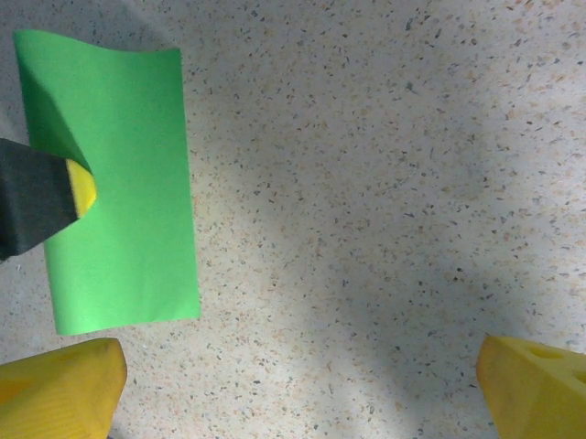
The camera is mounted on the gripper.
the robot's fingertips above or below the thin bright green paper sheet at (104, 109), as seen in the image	below
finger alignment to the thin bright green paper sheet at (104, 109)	0.125 m to the left, 0.037 m up
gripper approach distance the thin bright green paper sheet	0.170 m
